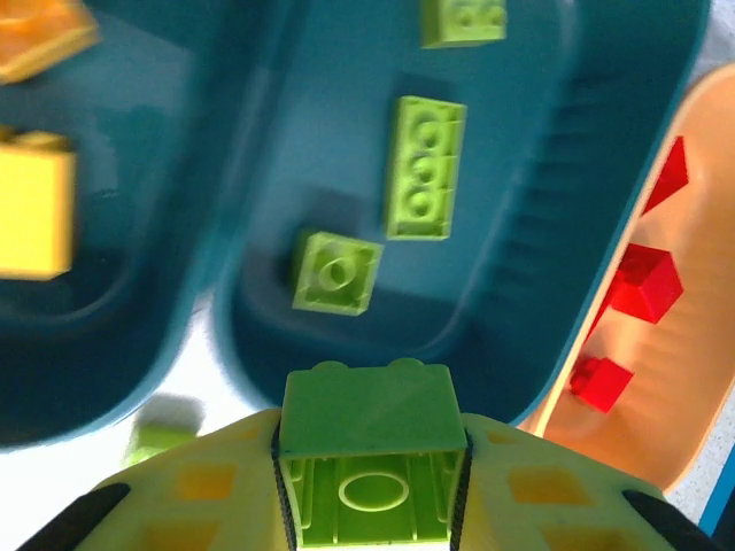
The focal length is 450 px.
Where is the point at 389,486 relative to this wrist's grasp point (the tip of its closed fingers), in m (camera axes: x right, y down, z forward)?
(0.003, 0.007, -0.007)

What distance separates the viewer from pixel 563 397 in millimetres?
317

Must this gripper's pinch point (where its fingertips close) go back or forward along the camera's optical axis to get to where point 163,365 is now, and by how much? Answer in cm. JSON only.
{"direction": "forward", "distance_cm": 3.8}

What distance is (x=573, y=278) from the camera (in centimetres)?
21.2

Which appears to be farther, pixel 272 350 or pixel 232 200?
pixel 272 350

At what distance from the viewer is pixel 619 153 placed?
0.688 ft

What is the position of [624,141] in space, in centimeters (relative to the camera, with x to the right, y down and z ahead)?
(12.1, -6.3, 20.9)

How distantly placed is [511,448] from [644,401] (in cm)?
31.0

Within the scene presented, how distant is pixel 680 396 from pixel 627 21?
0.242m

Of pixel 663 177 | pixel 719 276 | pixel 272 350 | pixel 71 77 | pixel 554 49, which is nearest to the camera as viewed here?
pixel 71 77

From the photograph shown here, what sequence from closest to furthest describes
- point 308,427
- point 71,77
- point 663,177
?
point 308,427
point 71,77
point 663,177

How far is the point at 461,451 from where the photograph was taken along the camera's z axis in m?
0.071

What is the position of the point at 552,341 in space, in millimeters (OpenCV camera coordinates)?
(88, 32, 212)

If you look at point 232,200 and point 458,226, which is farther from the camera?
point 458,226

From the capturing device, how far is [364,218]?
21.6cm

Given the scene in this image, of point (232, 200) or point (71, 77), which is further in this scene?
point (71, 77)

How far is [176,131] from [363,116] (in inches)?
3.17

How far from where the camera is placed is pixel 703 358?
0.298 metres

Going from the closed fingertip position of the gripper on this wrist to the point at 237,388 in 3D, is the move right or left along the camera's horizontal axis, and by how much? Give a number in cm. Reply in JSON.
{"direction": "left", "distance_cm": 4.3}

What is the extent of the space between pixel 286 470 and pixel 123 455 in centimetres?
17.1

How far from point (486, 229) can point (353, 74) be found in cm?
10.9

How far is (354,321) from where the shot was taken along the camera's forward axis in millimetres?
228

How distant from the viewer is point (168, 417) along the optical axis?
8.03 inches

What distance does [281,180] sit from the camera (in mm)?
195

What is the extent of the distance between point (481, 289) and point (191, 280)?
0.554ft

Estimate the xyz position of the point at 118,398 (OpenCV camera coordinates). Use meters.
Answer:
(-0.073, 0.037, 0.131)

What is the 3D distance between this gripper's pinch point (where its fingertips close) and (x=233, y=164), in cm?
8.2
